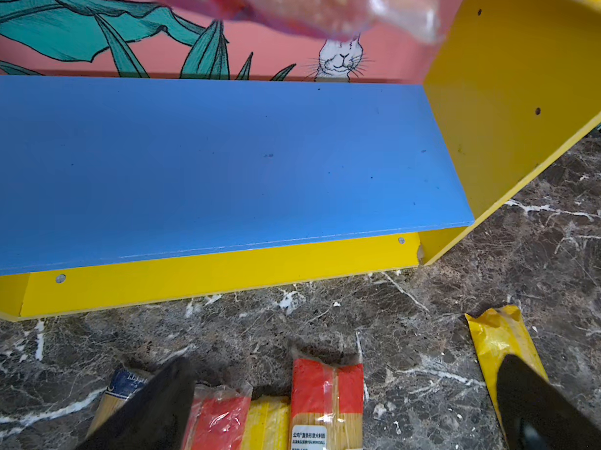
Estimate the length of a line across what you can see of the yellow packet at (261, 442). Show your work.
Actual size ≈ 4.5 cm
Edge pixels: (242, 441), (288, 445)
Size in pixels = √((288 − 242)² + (445 − 441)²) = 46 px
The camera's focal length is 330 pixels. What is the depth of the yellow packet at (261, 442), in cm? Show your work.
Distance from the camera = focal length × actual size / size in pixels = 330 × 4.5 / 46 = 32.3 cm
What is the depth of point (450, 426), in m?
0.39
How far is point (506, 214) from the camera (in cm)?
56.8
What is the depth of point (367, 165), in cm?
37.6
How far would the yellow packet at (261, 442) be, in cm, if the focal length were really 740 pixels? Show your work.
Distance from the camera = focal length × actual size / size in pixels = 740 × 4.5 / 46 = 72.4 cm
